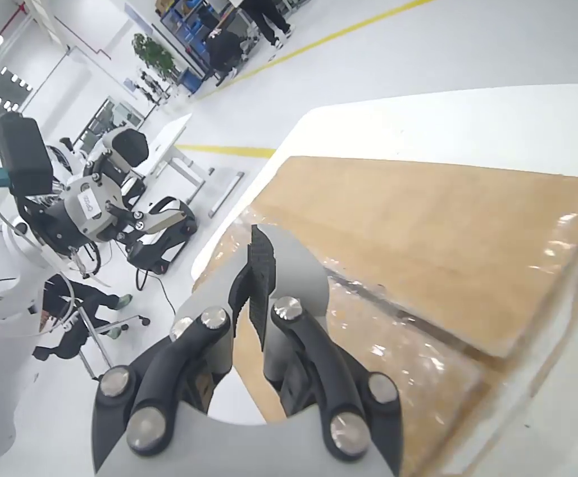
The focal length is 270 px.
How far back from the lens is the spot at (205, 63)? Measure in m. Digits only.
5.34
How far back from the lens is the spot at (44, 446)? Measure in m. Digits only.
1.94
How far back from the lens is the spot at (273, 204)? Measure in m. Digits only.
0.35
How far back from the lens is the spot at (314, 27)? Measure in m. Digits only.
3.19
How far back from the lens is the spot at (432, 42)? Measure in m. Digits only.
1.63
